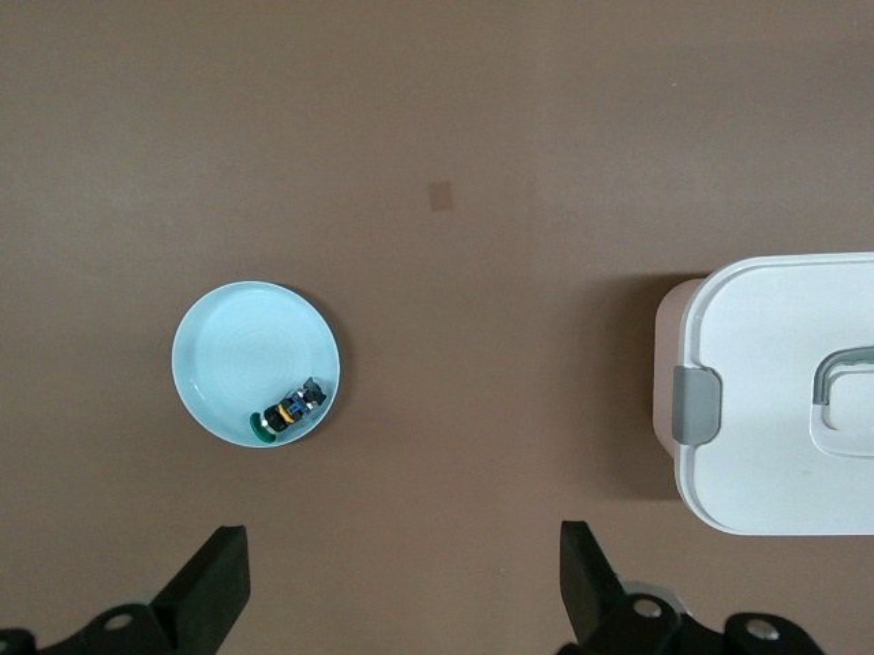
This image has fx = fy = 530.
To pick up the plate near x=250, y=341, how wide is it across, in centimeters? About 18.3 centimeters.
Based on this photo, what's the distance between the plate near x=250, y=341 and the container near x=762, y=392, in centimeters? About 49.9 centimeters.
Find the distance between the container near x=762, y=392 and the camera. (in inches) About 16.8 inches.
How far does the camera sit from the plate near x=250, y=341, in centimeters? About 58.5 centimeters.
